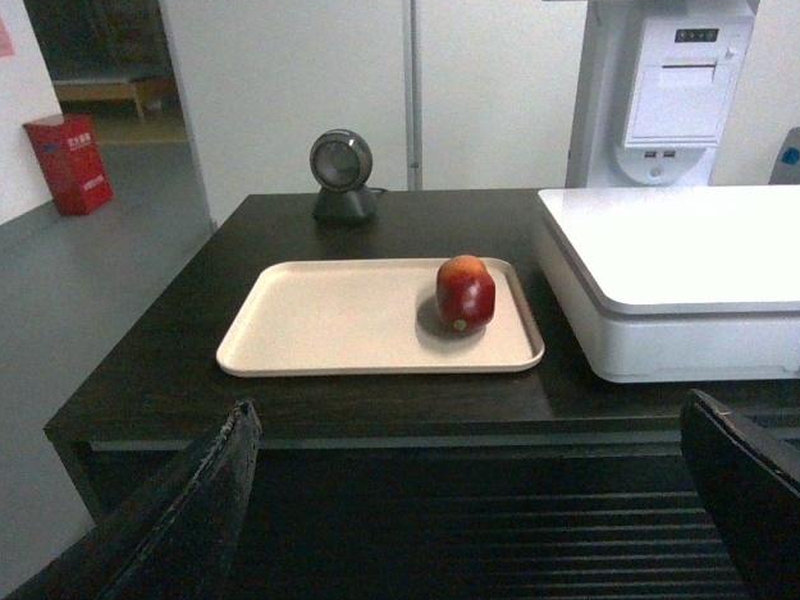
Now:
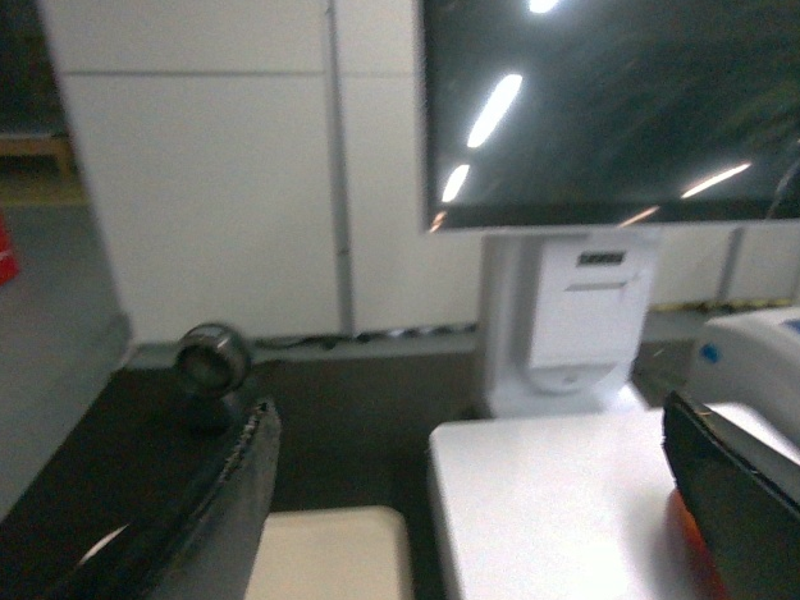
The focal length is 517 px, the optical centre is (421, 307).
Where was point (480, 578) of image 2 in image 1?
[594, 245]
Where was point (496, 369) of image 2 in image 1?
[590, 160]
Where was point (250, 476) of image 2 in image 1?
on the gripper
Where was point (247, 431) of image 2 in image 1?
on the gripper
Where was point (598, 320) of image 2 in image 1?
[689, 100]
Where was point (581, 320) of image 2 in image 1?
[674, 99]
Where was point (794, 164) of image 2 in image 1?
out of view
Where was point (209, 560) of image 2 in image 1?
on the gripper
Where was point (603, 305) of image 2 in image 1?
[695, 84]
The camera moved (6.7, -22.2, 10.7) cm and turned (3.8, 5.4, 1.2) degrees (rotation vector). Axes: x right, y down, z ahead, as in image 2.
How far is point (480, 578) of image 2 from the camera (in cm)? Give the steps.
Same point in image 1: (594, 245)
Lens distortion: small
Without the rotation = (594, 245) rotated by (-3.8, -5.4, -1.2) degrees = (540, 278)
Parallax in y = 278 - 578 = -300 px
Pixels from centre = 278 - 307 = -29 px
Depth = (focal length * move down - pixels from centre * move ahead) / parallax = (517 * (-22.2) - (-29) * 10.7) / (-300) = (-11477.4 - (-310.3)) / (-300) = -11167.1 / (-300) = 37.2 cm
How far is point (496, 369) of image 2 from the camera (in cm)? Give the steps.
Same point in image 1: (590, 160)
Lens distortion: small
Without the rotation = (590, 160) rotated by (-3.8, -5.4, -1.2) degrees = (533, 197)
Parallax in y = 197 - 369 = -172 px
Pixels from centre = 197 - 307 = -110 px
Depth = (focal length * move down - pixels from centre * move ahead) / parallax = (517 * (-22.2) - (-110) * 10.7) / (-172) = (-11477.4 - (-1177)) / (-172) = -10300.4 / (-172) = 59.9 cm
